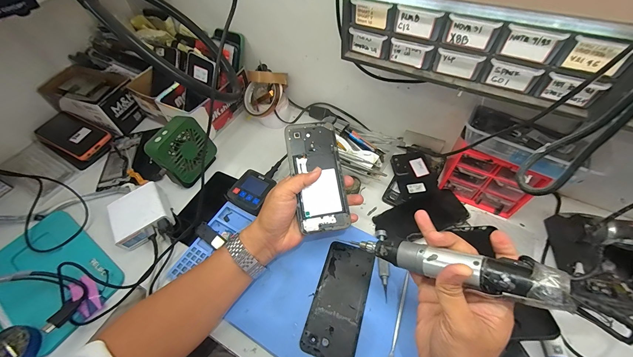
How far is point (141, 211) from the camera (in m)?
0.454
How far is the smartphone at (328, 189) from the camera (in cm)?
40.2
